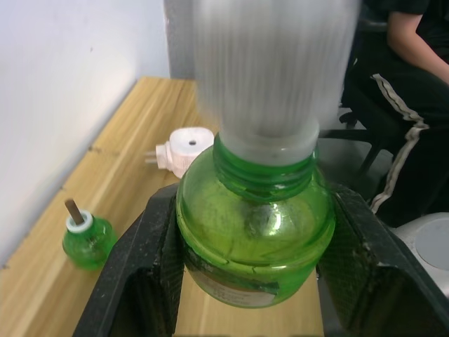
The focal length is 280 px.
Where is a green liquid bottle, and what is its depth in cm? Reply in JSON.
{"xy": [252, 232], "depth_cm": 6.3}
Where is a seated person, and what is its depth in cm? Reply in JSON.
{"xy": [414, 42], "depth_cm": 82.8}
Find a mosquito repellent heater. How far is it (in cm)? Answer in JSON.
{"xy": [186, 146], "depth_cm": 33.0}
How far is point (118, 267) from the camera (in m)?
0.059
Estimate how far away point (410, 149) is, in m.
0.844
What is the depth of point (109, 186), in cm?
33.1
